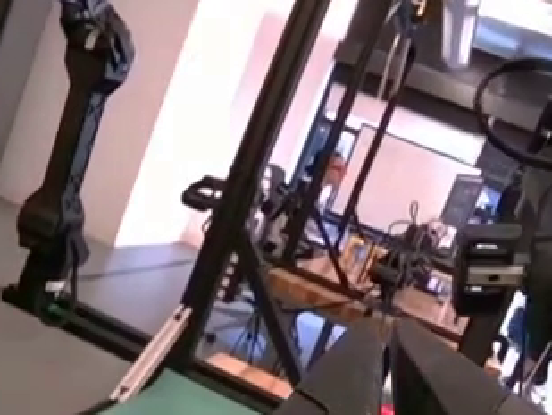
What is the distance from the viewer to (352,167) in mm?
3256

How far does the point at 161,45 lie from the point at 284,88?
3717mm

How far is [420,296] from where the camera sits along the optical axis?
208.5cm

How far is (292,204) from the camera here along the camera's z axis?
2375 millimetres

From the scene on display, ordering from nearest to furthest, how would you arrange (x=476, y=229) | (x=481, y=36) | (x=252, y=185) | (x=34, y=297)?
(x=476, y=229)
(x=252, y=185)
(x=34, y=297)
(x=481, y=36)

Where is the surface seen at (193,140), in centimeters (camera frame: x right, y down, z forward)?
(-63.6, -52.3, 480.4)

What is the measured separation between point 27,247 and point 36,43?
364.5cm

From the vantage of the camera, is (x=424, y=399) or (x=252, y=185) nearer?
(x=424, y=399)

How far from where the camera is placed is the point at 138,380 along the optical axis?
740 mm

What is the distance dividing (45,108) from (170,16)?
3.476ft

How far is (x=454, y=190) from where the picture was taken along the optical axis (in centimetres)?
324.2

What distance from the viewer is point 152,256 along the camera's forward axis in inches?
181.56

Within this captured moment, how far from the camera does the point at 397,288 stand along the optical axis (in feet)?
6.709

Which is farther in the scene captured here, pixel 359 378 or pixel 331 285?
pixel 331 285

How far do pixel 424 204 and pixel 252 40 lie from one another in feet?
7.894

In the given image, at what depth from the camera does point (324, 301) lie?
1.831 metres

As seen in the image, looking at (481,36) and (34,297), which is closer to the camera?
(34,297)

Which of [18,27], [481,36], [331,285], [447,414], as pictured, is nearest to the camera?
[447,414]

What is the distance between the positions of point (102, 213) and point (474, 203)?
2675mm

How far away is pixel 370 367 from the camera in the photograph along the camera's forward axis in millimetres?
81

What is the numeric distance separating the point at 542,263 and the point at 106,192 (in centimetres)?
436.2

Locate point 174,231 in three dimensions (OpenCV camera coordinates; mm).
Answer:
(-839, 211, 5036)

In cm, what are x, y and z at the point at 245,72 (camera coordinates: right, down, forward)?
(-24.0, -113.0, 510.2)
